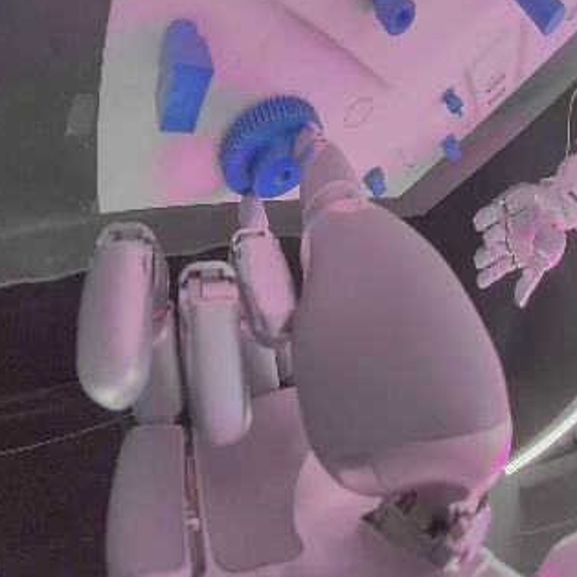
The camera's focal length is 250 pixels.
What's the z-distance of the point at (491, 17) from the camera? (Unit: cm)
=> 8.0 cm from the camera.
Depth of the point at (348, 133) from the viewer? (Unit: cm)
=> That's 15.7 cm.
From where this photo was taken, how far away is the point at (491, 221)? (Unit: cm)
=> 20.9 cm.
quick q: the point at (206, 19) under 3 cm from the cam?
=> No
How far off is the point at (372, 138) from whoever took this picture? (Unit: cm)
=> Looks like 17.6 cm.
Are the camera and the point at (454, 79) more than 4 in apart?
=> Yes
